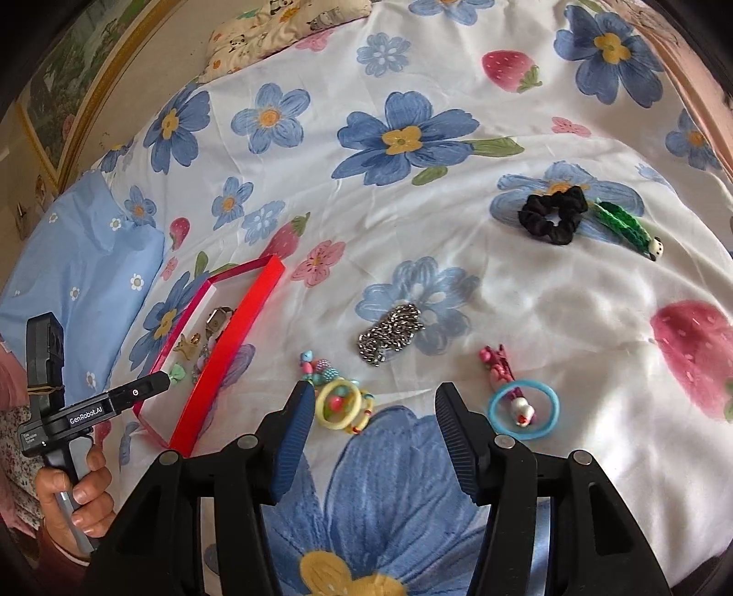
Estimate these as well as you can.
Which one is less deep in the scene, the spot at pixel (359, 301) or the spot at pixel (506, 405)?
the spot at pixel (506, 405)
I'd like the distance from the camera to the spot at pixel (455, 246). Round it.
25 cm
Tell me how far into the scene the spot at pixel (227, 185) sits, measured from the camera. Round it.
58 cm
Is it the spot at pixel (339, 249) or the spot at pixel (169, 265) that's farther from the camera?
the spot at pixel (169, 265)
